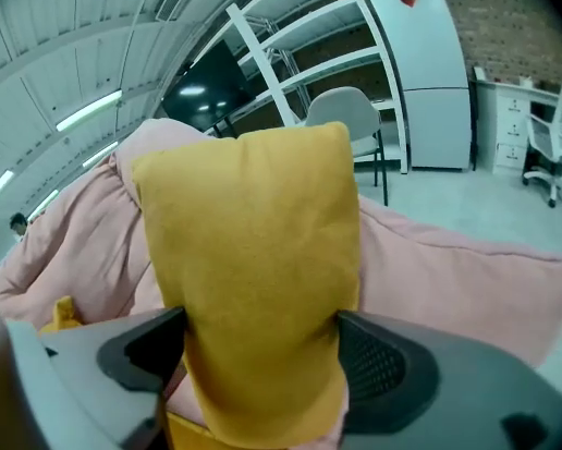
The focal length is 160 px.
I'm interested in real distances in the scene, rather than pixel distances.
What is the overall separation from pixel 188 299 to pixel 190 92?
2.303 meters

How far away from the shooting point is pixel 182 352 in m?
0.064

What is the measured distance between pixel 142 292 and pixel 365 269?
30.3 cm

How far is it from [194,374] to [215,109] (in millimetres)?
2131

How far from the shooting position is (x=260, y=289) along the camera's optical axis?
79 mm

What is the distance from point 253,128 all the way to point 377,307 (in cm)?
277.4

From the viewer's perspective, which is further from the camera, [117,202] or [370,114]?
[370,114]

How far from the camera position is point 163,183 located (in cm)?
7.3

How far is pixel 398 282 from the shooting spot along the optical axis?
127 mm

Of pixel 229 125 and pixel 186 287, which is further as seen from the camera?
pixel 229 125

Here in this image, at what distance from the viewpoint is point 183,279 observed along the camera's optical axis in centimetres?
7.4

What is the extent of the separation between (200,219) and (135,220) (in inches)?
9.73

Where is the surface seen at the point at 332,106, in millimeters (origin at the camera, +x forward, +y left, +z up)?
(665, -249, 545)

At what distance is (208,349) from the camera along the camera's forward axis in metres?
0.072

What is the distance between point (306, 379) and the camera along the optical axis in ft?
0.254

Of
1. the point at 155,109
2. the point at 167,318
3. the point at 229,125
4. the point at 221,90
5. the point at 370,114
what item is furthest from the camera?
the point at 155,109

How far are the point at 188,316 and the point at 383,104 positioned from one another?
1603mm

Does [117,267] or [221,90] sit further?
[221,90]

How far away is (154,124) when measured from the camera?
0.729 ft

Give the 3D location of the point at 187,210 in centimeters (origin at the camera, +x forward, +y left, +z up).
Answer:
(7.2, 4.5, 0.7)

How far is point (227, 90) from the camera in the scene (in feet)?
4.477

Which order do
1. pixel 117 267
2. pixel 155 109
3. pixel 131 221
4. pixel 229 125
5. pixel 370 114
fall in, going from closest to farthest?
1. pixel 117 267
2. pixel 131 221
3. pixel 370 114
4. pixel 229 125
5. pixel 155 109

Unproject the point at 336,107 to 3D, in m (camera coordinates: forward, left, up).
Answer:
(0.666, -0.265, 0.541)
